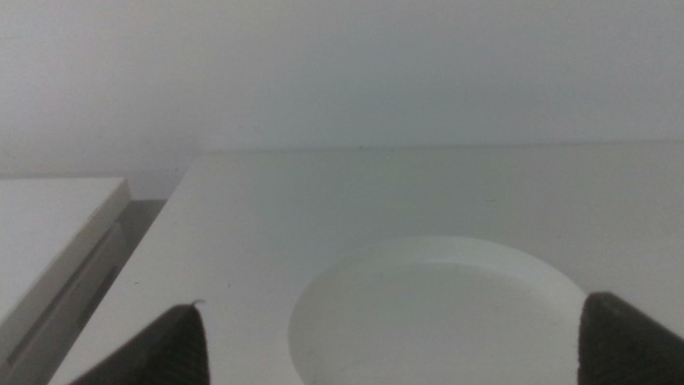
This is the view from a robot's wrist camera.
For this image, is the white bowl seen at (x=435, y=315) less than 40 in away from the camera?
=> Yes.
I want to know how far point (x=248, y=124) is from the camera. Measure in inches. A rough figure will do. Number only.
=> 25
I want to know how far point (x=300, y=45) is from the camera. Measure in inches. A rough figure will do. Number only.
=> 23
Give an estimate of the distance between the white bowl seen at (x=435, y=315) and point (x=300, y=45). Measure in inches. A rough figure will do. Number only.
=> 13
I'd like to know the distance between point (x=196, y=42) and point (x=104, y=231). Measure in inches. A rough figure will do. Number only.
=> 8
